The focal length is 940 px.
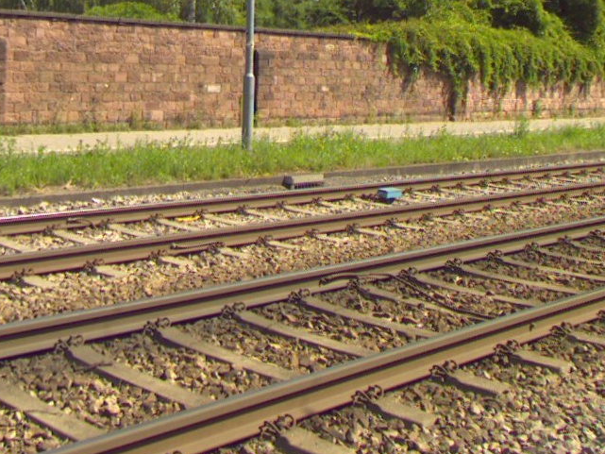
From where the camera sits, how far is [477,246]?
837 centimetres

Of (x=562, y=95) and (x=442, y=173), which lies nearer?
(x=442, y=173)

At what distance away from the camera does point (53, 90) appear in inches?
640

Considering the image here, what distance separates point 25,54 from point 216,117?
4.89m

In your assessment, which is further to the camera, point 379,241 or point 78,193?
point 78,193

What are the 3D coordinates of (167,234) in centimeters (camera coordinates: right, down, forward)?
(-111, 7, 772)

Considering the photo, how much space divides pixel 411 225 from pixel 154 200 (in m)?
2.60

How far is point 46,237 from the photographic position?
828 centimetres

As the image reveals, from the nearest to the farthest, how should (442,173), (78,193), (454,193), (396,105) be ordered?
(78,193), (454,193), (442,173), (396,105)

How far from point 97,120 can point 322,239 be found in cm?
935

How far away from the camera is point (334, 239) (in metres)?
8.73

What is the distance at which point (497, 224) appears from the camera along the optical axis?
10.2 m

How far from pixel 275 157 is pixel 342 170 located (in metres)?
0.97

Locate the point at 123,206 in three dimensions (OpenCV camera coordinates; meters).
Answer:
(-1.78, -0.18, 9.21)

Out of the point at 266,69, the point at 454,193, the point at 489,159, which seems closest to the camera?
the point at 454,193

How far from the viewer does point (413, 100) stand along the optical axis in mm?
24874

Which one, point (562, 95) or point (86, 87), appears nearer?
point (86, 87)

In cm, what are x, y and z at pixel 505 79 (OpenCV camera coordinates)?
(578, -414, 2824)

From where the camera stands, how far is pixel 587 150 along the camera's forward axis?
18.7 m

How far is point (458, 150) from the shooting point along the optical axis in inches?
620

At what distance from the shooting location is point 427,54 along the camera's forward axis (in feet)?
81.0

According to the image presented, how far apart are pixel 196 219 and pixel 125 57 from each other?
8.55 meters

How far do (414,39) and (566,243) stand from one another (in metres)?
15.6
